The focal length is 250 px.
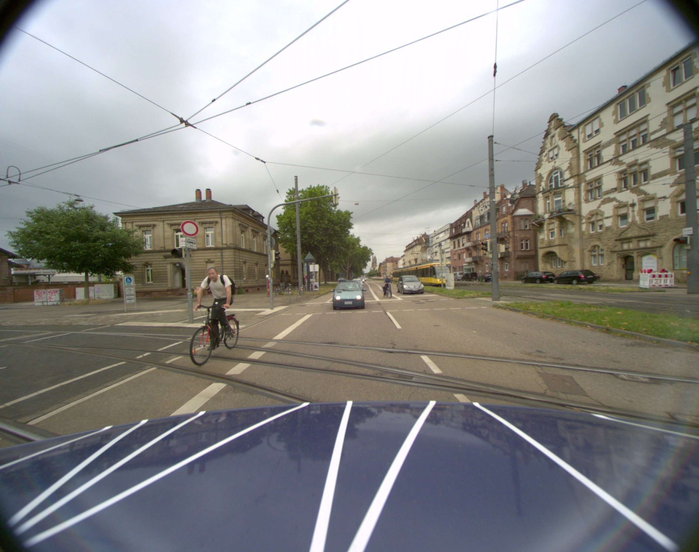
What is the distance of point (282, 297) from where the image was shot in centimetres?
2314

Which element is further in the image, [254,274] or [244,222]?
[254,274]

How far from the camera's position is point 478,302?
45.2 feet

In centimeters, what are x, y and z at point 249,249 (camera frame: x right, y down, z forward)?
(-1305, -379, 3151)

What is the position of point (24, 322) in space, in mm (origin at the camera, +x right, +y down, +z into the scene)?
(-18458, 2466, 13887)

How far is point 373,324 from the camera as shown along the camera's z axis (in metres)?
8.67

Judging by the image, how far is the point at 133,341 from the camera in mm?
7343

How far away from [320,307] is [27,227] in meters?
24.9

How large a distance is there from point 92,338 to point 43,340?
5.74ft

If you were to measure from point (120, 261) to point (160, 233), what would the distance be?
252 inches

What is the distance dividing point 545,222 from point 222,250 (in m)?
40.8

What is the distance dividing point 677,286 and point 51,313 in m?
44.9

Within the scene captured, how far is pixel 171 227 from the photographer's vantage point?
1091 inches

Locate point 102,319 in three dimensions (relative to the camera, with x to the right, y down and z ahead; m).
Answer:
(-13.57, 2.22, 13.41)

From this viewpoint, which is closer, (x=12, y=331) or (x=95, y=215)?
(x=12, y=331)

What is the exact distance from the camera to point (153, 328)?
9345 mm

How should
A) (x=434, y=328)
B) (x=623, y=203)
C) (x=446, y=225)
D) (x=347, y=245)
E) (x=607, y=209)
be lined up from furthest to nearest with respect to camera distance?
(x=446, y=225)
(x=347, y=245)
(x=607, y=209)
(x=623, y=203)
(x=434, y=328)

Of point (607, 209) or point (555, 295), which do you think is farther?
point (607, 209)

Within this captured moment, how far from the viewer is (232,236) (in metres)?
27.5

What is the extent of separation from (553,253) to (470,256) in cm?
2597

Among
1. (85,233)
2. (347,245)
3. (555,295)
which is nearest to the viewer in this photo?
(555,295)

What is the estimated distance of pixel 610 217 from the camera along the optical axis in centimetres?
2558

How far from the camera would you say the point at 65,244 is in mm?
19209
